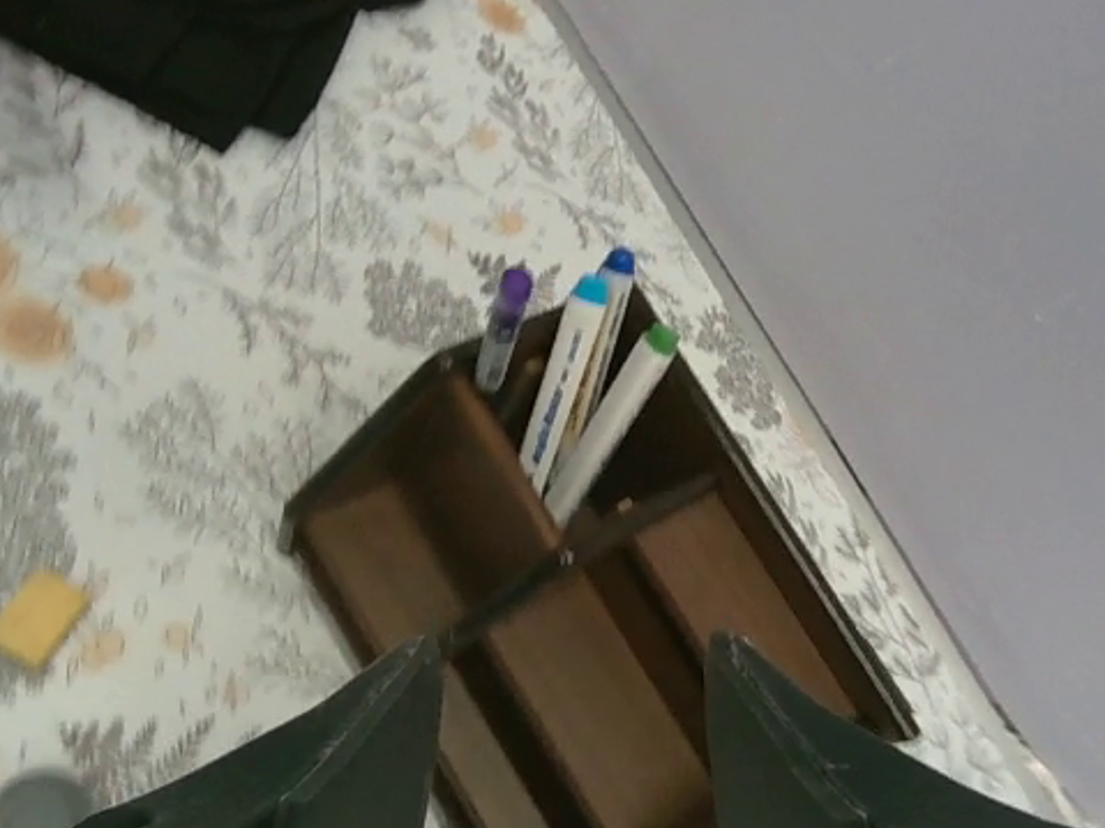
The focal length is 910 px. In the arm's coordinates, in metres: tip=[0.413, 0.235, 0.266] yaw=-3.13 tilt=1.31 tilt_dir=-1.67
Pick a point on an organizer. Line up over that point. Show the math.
Organizer: pixel (395, 529)
Going straight down, the gripper lands at: (330, 819)
Gap right in the picture ≈ 0.006 m
Gap up in the picture ≈ 0.107 m
Picture right, in the arm's axes = (cos(yaw), sin(yaw)) = (cos(-3.13), sin(-3.13)) = (-1.000, -0.012)
Picture up, in the arm's axes = (-sin(yaw), cos(yaw)) = (0.012, -1.000)
Move = gap right × picture right + gap up × picture up = 0.006 × (-1.000, -0.012) + 0.107 × (0.012, -1.000) = (-0.005, -0.107) m
New position = tip + move = (0.413, 0.235) + (-0.005, -0.107) = (0.408, 0.128) m
Length of the move = √((-0.005)² + (-0.107)²) = 0.107 m
Already lined up (within 0.02 m)? 0.107 ≥ 0.02, so no
